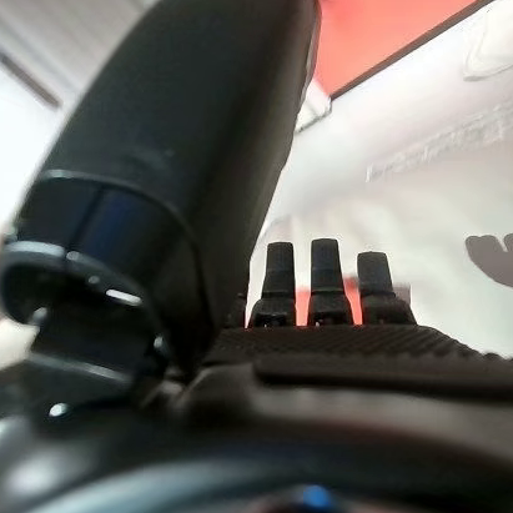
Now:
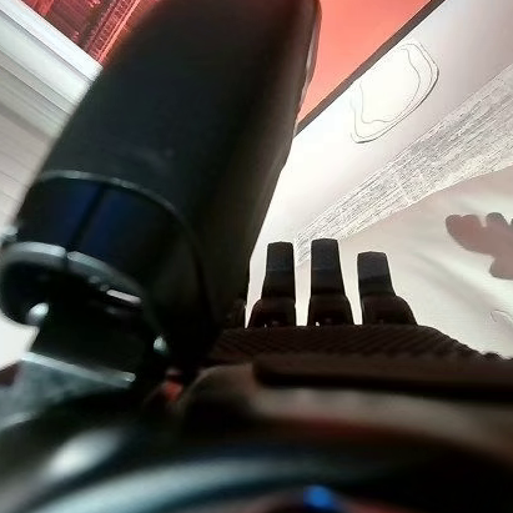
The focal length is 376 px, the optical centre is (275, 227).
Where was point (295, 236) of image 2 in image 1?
[368, 169]
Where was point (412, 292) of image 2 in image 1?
[500, 212]
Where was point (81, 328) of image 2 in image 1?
on the gripper
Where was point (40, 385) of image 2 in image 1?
on the gripper
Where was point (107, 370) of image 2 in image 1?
on the gripper
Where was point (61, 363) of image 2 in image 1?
on the gripper
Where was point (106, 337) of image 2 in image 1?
on the gripper
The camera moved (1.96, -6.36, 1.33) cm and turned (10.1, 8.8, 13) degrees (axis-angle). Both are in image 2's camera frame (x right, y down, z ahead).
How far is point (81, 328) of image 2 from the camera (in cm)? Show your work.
Match in image 1: it moves with the camera, so can't triangulate
Estimated depth: about 5.3 cm
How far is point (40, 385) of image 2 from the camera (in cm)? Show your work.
Match in image 1: it moves with the camera, so can't triangulate
Estimated depth: about 5.1 cm
